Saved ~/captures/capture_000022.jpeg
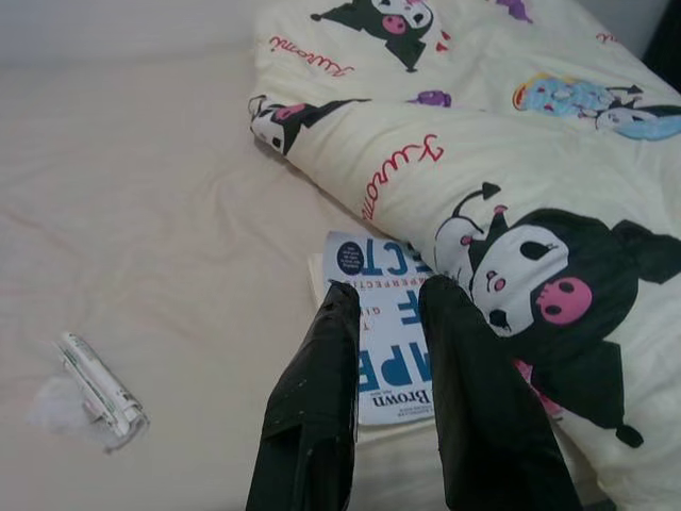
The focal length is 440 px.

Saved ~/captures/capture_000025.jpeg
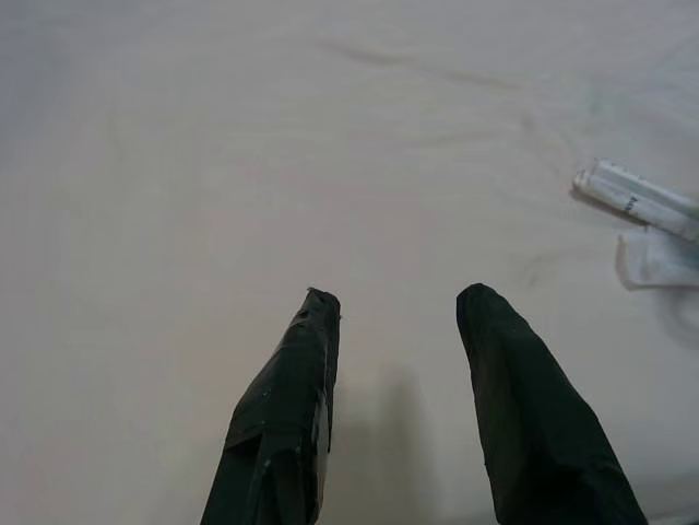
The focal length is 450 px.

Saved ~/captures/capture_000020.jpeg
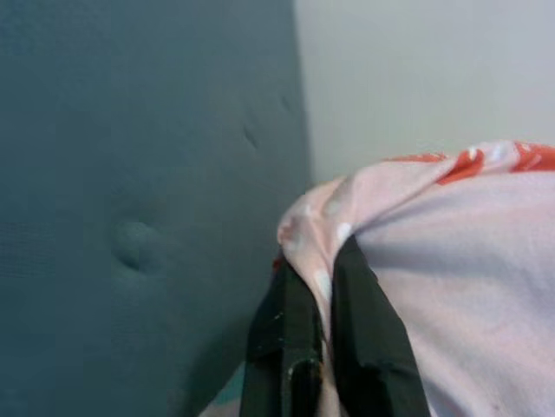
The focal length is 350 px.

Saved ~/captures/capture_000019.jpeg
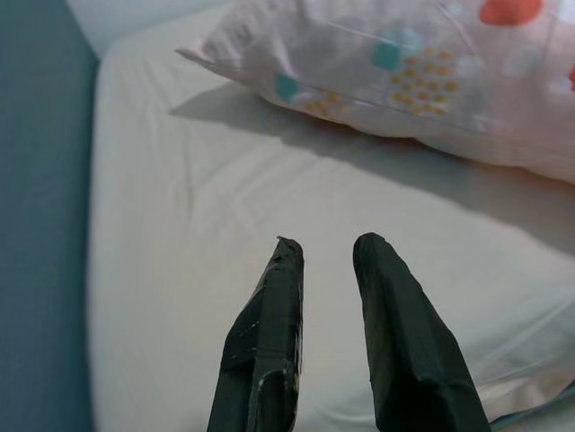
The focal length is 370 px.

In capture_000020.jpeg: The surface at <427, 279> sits 99 millimeters from the camera.
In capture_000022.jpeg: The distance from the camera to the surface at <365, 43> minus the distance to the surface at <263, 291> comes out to 272 millimeters.
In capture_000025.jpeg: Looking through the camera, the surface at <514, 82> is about 379 millimeters away.
